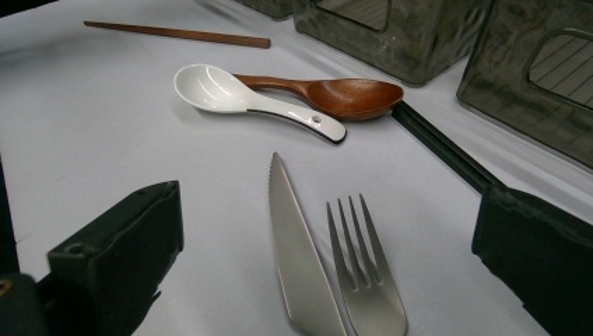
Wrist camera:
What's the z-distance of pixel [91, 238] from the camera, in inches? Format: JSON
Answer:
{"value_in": 2.4}
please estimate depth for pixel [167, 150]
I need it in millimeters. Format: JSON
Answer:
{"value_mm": 208}
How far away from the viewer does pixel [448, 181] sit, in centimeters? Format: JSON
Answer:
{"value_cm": 16.8}
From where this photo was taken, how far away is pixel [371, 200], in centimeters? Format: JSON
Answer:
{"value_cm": 16.5}
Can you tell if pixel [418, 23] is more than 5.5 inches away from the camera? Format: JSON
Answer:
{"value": true}
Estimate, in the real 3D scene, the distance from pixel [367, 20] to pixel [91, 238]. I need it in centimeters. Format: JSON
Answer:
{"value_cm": 22.4}
